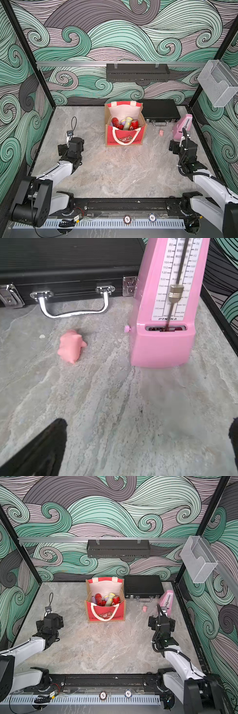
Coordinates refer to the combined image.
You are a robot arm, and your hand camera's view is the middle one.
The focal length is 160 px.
The gap between the jaw tips and the pink metronome @ column 169, row 278 is about 143 mm.
